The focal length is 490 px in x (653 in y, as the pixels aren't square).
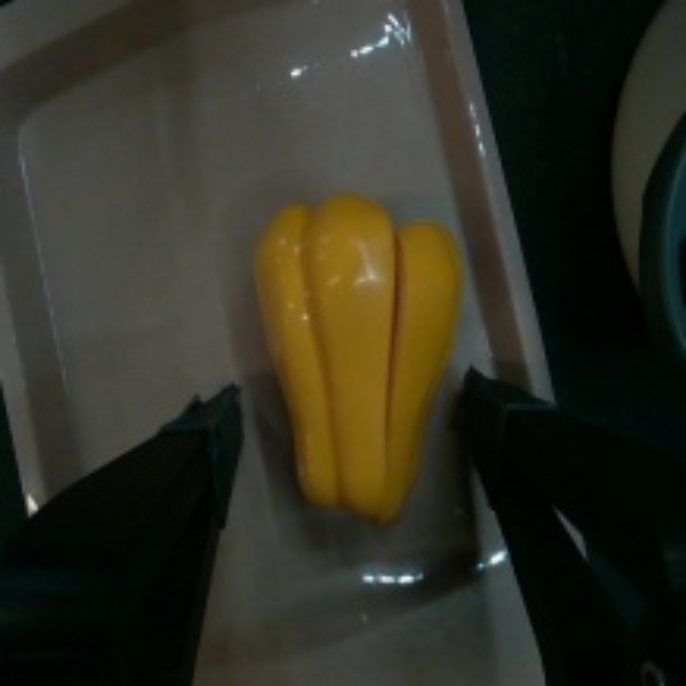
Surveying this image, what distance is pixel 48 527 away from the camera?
0.078 m

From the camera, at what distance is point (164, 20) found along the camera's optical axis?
5.76 inches

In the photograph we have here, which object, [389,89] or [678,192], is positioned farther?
[389,89]

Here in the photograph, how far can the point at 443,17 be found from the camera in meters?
0.147

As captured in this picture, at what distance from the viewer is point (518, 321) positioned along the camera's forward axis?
0.473 ft

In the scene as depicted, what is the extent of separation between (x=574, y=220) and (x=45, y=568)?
0.514 ft

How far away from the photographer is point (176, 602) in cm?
10.7

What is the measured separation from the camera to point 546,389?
0.470 feet

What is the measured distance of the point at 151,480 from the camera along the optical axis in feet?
0.305

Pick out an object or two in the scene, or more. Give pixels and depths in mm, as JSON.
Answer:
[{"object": "squash", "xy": [361, 352], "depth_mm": 124}]

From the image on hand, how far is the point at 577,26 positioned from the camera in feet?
0.534

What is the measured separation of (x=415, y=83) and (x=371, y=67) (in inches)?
0.55

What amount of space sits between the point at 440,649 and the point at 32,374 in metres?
0.133

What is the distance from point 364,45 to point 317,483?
0.100 m

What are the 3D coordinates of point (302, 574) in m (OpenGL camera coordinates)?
(-0.012, -0.052, -0.147)

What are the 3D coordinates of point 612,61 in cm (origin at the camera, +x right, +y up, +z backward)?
(8.8, 6.9, -16.3)

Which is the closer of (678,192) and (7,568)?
(7,568)

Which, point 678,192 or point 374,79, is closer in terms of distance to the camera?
point 678,192
